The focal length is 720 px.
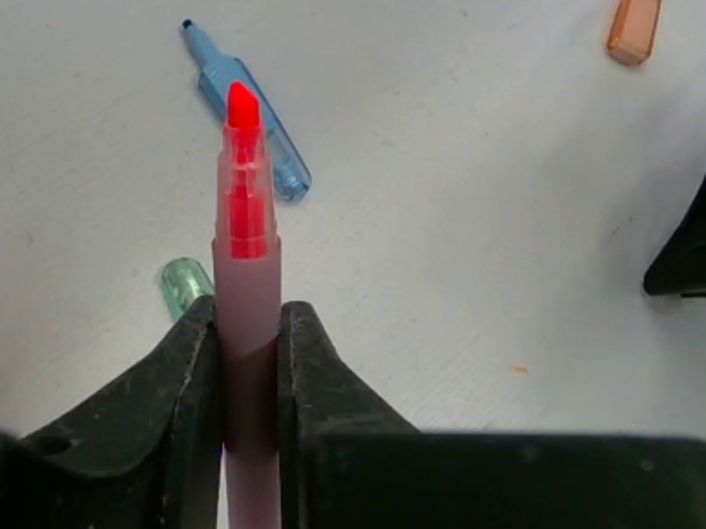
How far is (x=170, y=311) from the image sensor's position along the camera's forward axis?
34.2 centimetres

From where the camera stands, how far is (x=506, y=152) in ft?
1.392

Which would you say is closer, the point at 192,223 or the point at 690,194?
the point at 192,223

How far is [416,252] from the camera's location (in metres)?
0.390

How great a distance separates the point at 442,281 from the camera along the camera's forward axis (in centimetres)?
38.9

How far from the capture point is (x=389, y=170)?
0.398m

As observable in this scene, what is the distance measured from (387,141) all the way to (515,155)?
3.07 inches

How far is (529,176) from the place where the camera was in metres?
0.425

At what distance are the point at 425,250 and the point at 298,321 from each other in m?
0.268

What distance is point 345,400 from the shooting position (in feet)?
0.304

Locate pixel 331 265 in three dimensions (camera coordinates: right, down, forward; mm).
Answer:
(-12, 0, 373)

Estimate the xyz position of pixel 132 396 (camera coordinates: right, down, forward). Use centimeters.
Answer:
(-2.9, 1.7, 9.1)

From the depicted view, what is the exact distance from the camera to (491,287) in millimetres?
397

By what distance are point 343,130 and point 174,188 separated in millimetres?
101

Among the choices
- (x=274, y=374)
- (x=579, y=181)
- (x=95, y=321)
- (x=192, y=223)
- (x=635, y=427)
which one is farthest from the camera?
(x=579, y=181)

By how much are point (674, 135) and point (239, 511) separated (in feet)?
1.360

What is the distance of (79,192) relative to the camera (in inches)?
13.56

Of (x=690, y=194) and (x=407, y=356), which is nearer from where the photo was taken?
(x=407, y=356)

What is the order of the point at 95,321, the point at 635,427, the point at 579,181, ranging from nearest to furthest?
the point at 95,321 → the point at 635,427 → the point at 579,181

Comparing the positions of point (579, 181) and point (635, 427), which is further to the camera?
point (579, 181)

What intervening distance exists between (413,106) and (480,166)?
52 mm

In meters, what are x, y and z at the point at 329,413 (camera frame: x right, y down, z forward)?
(-0.003, 0.018, 0.088)
